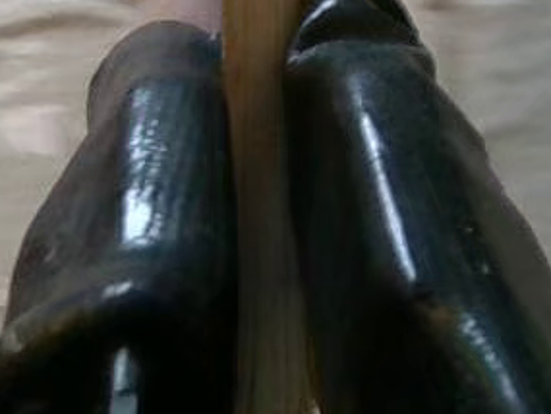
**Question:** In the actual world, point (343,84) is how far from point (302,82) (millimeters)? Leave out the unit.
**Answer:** 6

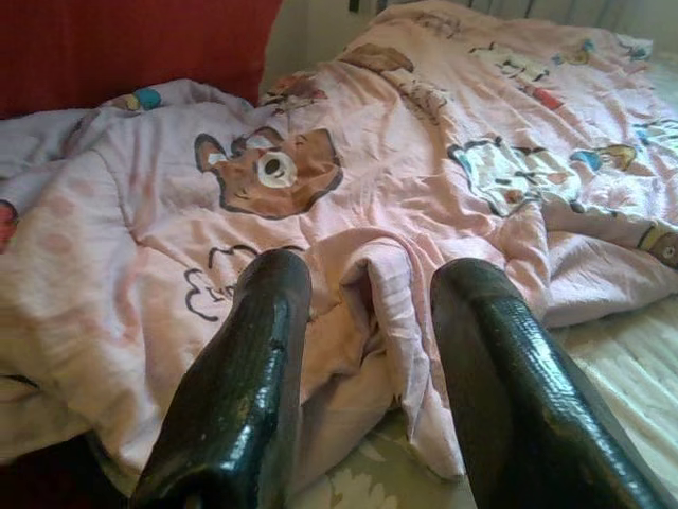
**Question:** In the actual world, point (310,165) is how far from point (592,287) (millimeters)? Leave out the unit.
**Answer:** 360

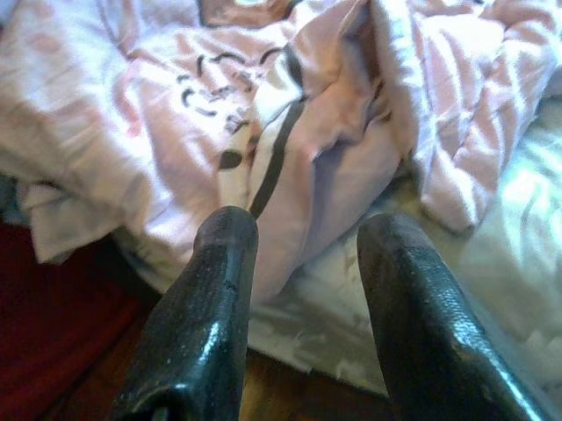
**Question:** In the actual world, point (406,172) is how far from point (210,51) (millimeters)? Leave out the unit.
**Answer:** 242

